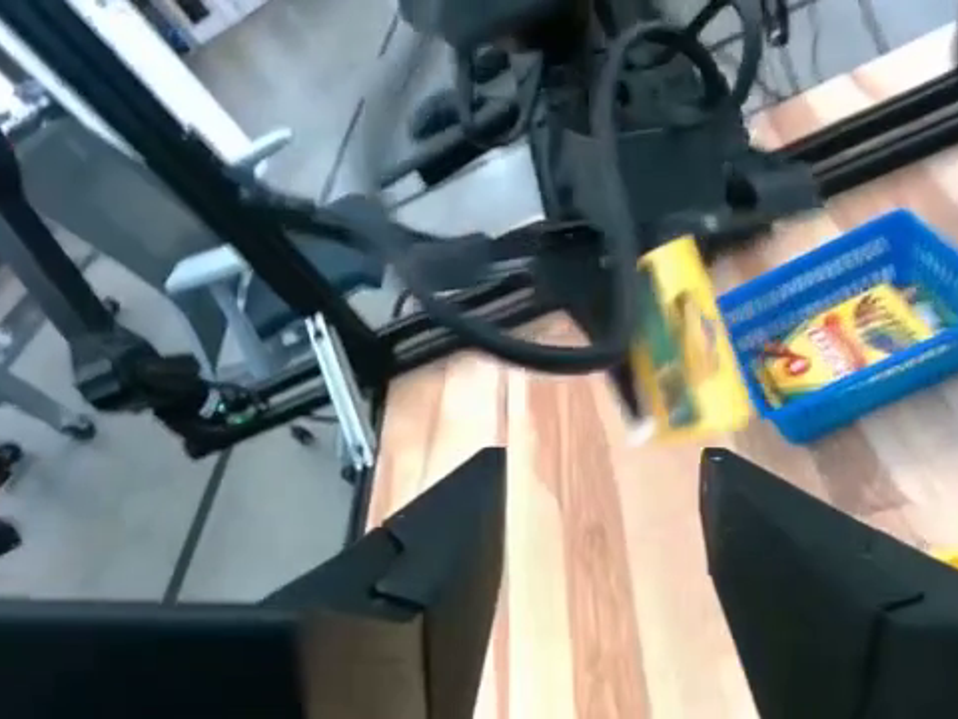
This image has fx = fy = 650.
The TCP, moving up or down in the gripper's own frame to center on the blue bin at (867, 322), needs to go 6.8 centimeters down.
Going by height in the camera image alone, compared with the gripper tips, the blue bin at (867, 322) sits higher.
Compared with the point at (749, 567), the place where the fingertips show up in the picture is higher.
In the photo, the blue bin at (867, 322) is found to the right of the gripper.
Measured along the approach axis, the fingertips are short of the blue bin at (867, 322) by 31.4 centimeters.
